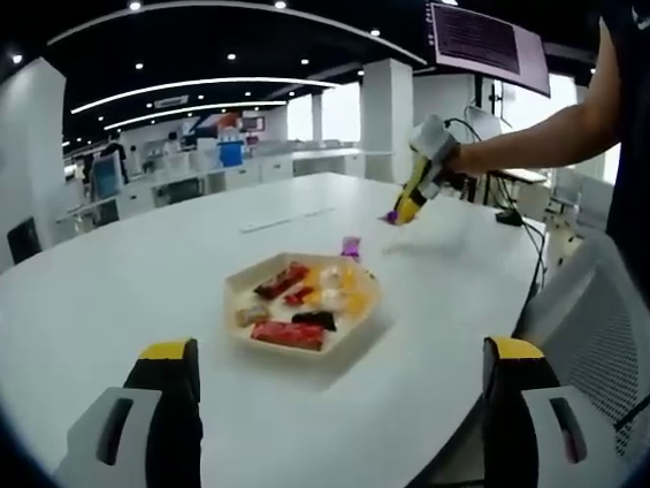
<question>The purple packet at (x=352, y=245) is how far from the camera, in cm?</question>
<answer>47</answer>
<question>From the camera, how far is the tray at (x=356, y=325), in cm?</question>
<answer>26</answer>
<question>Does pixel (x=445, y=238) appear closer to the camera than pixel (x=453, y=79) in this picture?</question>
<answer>yes</answer>
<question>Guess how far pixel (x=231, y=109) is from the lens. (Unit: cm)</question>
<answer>547</answer>
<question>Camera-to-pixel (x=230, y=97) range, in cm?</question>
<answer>526</answer>
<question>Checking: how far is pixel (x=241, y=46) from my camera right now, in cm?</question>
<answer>289</answer>
